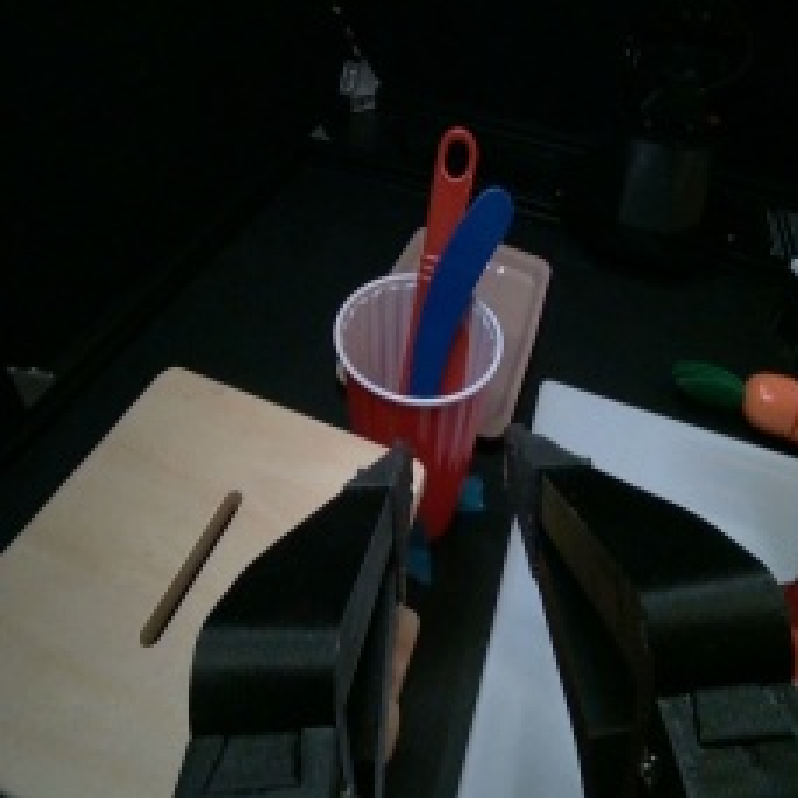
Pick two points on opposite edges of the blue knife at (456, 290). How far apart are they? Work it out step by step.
True span: about 2.5 cm
Edge pixels: (433, 280), (472, 297)
Span in the image = sqrt((472 - 433)^2 + (297 - 280)^2) = 43 px
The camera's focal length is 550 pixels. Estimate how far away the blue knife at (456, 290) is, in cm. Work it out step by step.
Distance from the camera = focal length * true span / span in the image = 550 * 2.5 / 43 = 32.0 cm
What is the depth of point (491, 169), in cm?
70.7
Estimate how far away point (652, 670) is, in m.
0.071
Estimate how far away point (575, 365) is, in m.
0.485
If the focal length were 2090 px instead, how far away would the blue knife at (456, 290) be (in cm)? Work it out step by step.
Distance from the camera = focal length * true span / span in the image = 2090 * 2.5 / 43 = 121.5 cm
